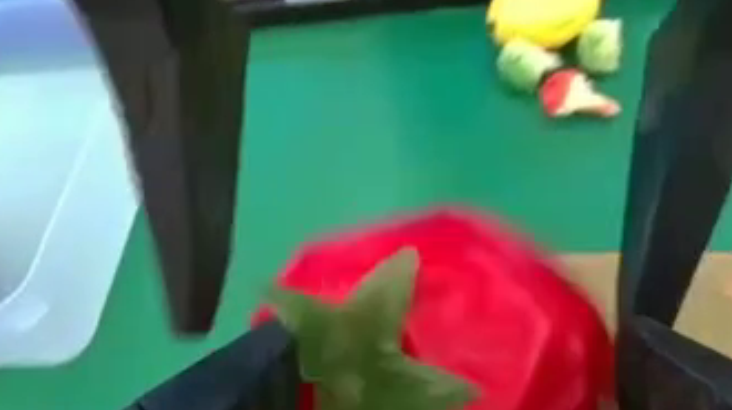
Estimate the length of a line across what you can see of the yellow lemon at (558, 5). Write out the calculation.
True size ≈ 6.4 cm
Opposite edges: (489, 5), (600, 5)
Size in pixels = 600 − 489 = 111 px
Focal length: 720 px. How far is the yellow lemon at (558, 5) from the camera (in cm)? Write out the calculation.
Depth = focal length × true size / size in pixels = 720 × 6.4 / 111 = 41.5 cm
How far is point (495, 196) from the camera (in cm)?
38.7
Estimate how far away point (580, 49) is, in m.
0.420
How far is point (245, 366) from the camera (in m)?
0.084
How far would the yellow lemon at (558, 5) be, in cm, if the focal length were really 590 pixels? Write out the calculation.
Depth = focal length × true size / size in pixels = 590 × 6.4 / 111 = 34.0 cm
